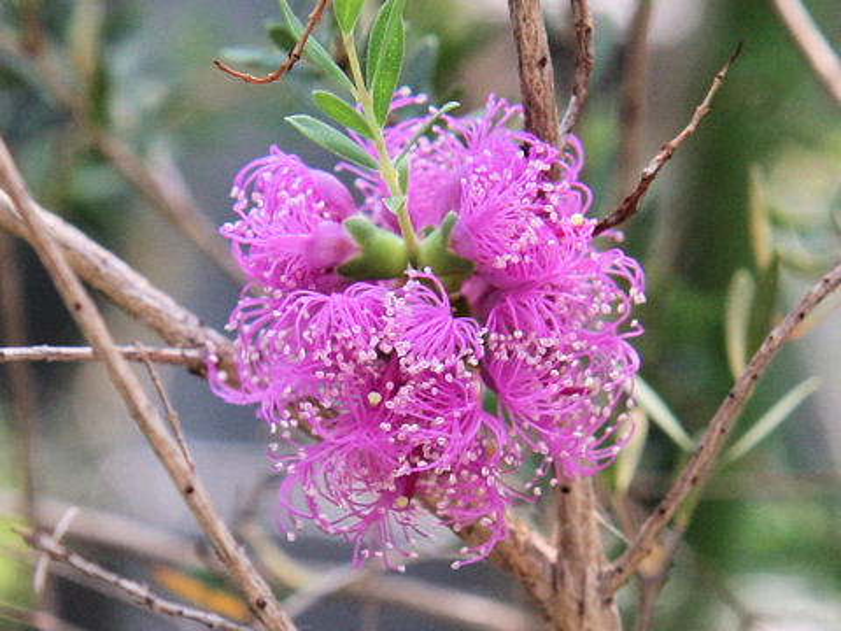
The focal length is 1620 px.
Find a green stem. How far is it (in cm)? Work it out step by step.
Pixel: (381, 149)
Edge pixels: (346, 34), (416, 262)
Span in the image = √((416 - 346)² + (262 - 34)²) = 239 px
True span ≈ 2.1 cm
Distance from the camera = focal length × true span / span in the image = 1620 × 2.1 / 239 = 14.2 cm
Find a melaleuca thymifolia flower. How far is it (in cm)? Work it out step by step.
Pixel: (430, 332)
Edge pixels: (339, 531), (517, 107)
Span in the image = √((517 - 339)² + (531 - 107)²) = 460 px
True span ≈ 4.2 cm
Distance from the camera = focal length × true span / span in the image = 1620 × 4.2 / 460 = 14.8 cm
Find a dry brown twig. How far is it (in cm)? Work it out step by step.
Pixel: (664, 155)
Edge pixels: (600, 233), (740, 44)
Span in the image = √((740 - 600)² + (233 - 44)²) = 235 px
True span ≈ 2.1 cm
Distance from the camera = focal length × true span / span in the image = 1620 × 2.1 / 235 = 14.5 cm
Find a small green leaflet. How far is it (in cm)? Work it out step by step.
Pixel: (770, 419)
Edge pixels: (722, 463), (819, 379)
Span in the image = √((819 - 722)² + (463 - 379)²) = 128 px
True span ≈ 1.4 cm
Distance from the camera = focal length × true span / span in the image = 1620 × 1.4 / 128 = 17.7 cm
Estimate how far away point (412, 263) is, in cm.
14.8
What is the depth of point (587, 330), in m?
0.151
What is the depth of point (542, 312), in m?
0.146
